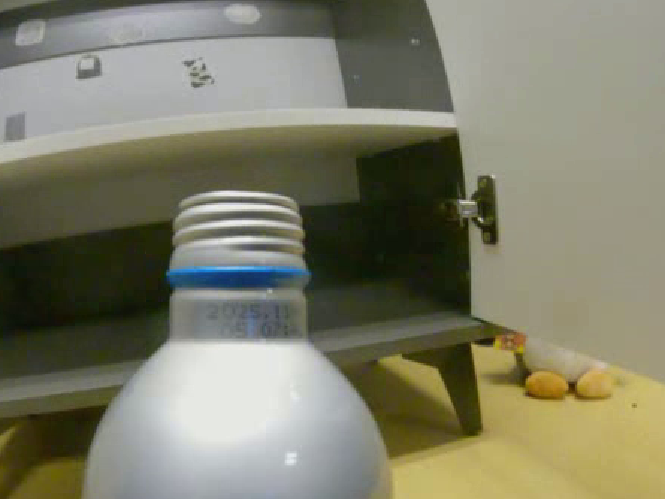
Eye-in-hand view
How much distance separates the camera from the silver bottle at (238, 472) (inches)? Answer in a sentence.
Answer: The z-distance from the camera to the silver bottle at (238, 472) is 2.7 in.
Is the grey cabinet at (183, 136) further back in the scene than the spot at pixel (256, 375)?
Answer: Yep
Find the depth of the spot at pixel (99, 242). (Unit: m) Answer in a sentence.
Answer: The depth of the spot at pixel (99, 242) is 0.500 m.
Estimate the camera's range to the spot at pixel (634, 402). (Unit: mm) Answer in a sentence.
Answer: The distance from the camera to the spot at pixel (634, 402) is 418 mm.
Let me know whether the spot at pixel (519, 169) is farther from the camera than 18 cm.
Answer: Yep
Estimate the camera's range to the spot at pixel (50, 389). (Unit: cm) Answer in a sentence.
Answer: The spot at pixel (50, 389) sits 26.2 cm from the camera.
